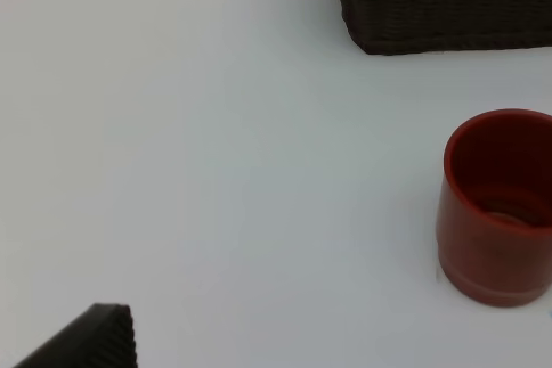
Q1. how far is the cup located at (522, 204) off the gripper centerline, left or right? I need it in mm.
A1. Right: 122 millimeters

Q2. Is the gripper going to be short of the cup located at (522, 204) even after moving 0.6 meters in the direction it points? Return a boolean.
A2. False

